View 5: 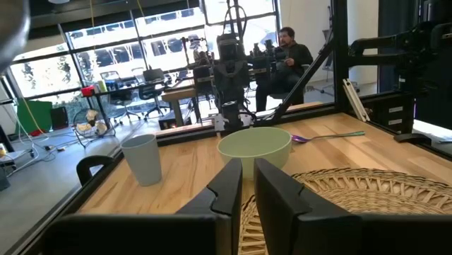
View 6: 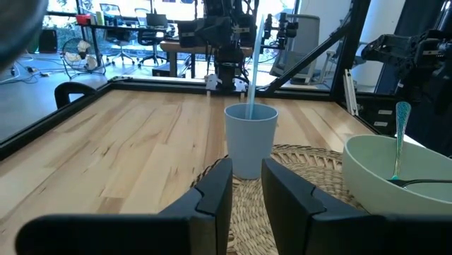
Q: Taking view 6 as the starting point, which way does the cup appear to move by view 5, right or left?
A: Left
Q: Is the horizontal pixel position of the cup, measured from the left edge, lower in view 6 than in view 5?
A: No
